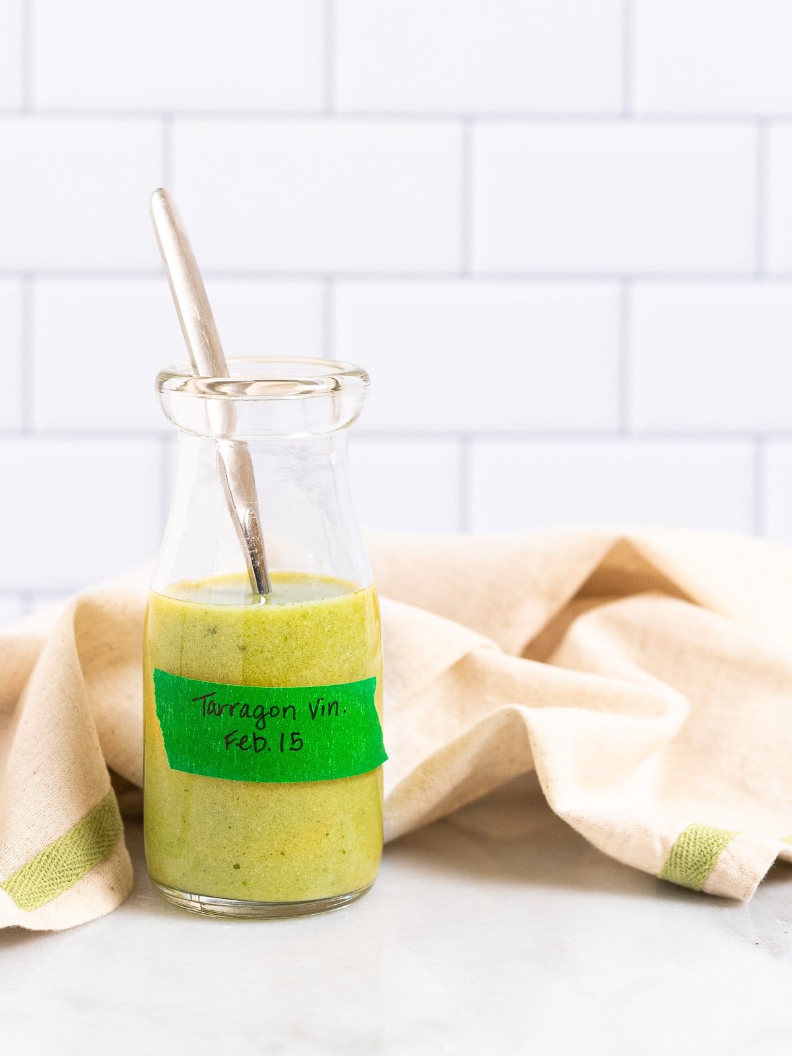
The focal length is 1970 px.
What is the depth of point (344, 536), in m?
0.520
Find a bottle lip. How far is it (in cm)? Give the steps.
Pixel: (267, 379)
Edge pixels: (156, 381), (367, 377)
Span in pixels = √((367 − 156)² + (381 − 377)²) = 211 px
Actual span ≈ 5.4 cm
Distance = focal length × actual span / span in pixels = 1970 × 5.4 / 211 = 50.4 cm
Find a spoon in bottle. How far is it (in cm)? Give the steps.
Pixel: (214, 367)
Edge pixels: (160, 187), (264, 596)
Span in pixels = √((264 − 160)² + (596 − 187)²) = 422 px
Actual span ≈ 10.7 cm
Distance = focal length × actual span / span in pixels = 1970 × 10.7 / 422 = 50.0 cm
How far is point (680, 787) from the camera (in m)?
0.585
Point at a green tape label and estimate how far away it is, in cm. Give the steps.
Pixel: (268, 728)
Edge pixels: (161, 723), (380, 737)
Span in pixels = √((380 − 161)² + (737 − 723)²) = 219 px
Actual span ≈ 5.6 cm
Distance = focal length × actual span / span in pixels = 1970 × 5.6 / 219 = 50.4 cm
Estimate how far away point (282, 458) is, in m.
0.510
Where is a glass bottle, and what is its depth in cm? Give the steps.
Pixel: (262, 655)
Edge pixels: (262, 913), (266, 359)
Span in pixels = √((266 − 262)² + (913 − 359)²) = 554 px
Actual span ≈ 14.2 cm
Distance = focal length × actual span / span in pixels = 1970 × 14.2 / 554 = 50.5 cm
